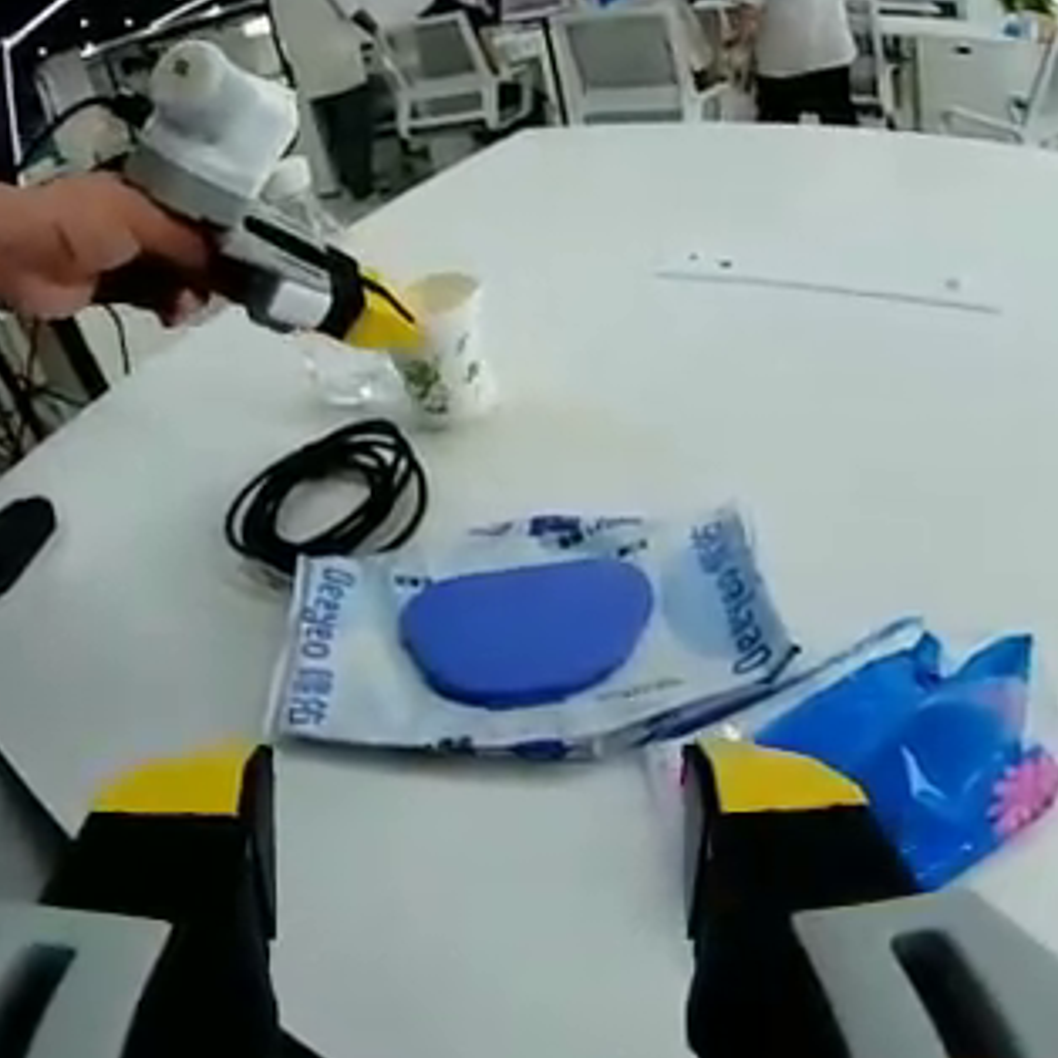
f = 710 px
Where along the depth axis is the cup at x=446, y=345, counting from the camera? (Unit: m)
0.417 m.
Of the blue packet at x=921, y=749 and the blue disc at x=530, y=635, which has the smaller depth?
The blue packet.
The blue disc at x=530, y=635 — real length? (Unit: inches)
3.9 in.
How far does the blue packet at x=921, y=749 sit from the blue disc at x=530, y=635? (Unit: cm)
16.2 cm.
